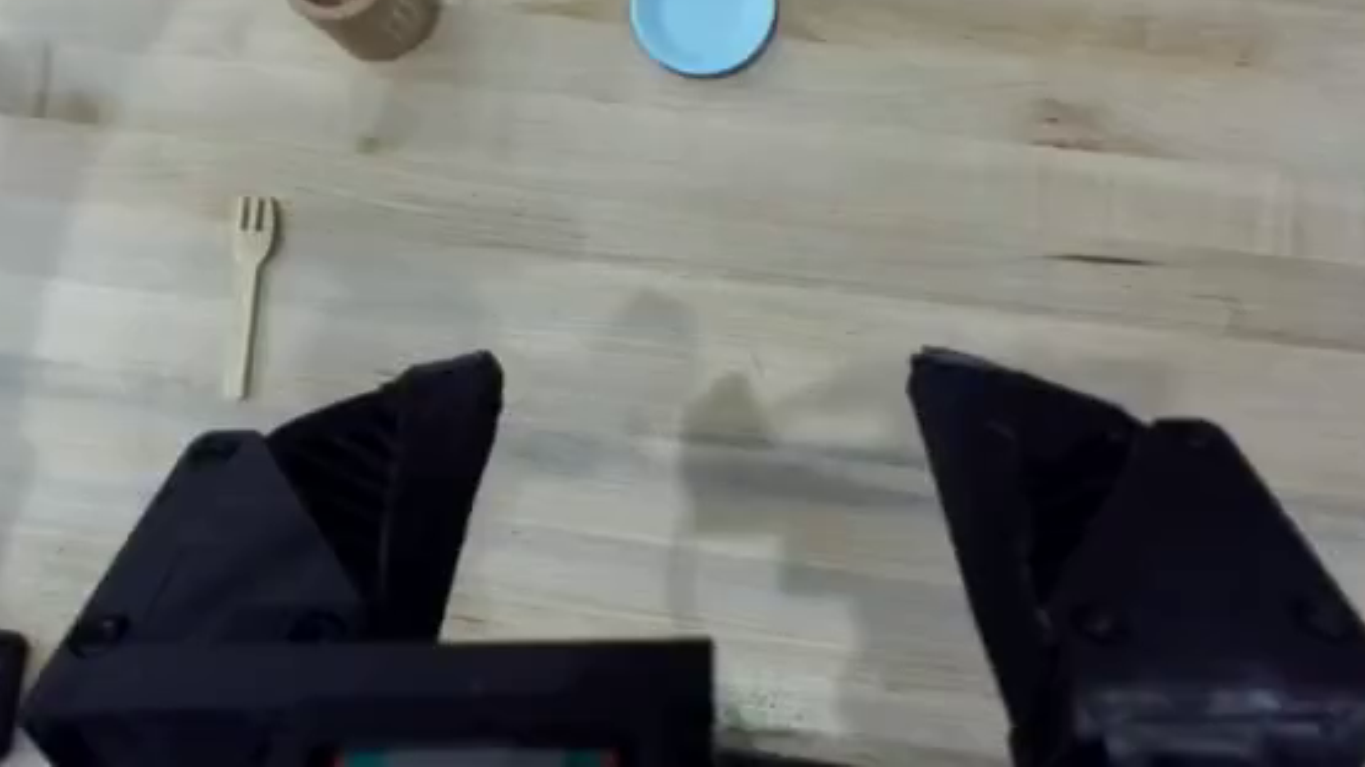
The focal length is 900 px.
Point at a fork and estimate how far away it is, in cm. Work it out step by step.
Location: (254, 215)
Endpoints: (246, 390), (255, 198)
Size in the image = √((255 − 246)² + (390 − 198)²) = 192 px
Real size ≈ 10.8 cm
Depth = focal length × real size ÷ size in the image = 900 × 10.8 ÷ 192 = 50.6 cm
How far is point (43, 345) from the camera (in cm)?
51.0
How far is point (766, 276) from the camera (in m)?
0.49
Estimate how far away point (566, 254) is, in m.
0.49
